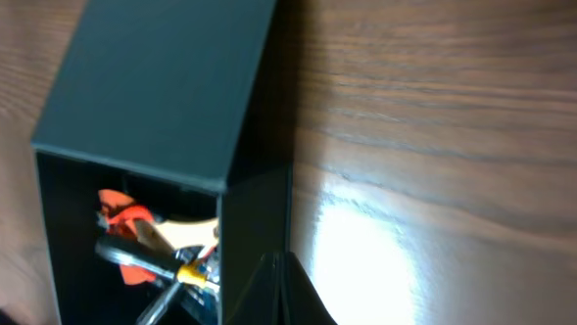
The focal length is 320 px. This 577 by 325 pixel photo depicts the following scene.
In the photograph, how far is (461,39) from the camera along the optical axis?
0.177 metres

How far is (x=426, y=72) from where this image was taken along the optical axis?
187mm

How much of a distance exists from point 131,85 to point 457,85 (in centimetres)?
20.7

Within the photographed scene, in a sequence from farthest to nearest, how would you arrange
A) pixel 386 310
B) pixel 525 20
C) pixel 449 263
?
pixel 386 310 > pixel 449 263 > pixel 525 20

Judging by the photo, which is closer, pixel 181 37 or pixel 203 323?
pixel 181 37

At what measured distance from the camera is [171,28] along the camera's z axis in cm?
21.4

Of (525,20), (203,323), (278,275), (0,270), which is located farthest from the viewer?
(0,270)

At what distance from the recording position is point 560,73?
0.161m

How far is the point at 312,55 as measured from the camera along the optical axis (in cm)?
21.6

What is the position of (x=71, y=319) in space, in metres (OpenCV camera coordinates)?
(-0.207, 0.149, 0.293)

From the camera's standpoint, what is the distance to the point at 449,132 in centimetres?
18.8

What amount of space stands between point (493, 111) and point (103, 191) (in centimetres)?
31.8

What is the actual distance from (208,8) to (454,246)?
0.218 metres

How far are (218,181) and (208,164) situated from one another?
1.2 cm

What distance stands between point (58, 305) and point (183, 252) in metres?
0.144

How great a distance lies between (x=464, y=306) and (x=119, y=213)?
10.84 inches

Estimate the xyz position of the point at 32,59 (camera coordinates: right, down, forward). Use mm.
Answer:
(-310, -125, 371)

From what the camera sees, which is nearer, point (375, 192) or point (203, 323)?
point (375, 192)

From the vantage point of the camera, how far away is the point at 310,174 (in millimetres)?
234

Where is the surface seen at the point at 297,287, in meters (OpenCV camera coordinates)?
(0.002, 0.027, 0.069)

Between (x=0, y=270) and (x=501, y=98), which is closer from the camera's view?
(x=501, y=98)

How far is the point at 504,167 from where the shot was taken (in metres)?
0.179

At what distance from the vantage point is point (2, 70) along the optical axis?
407 mm
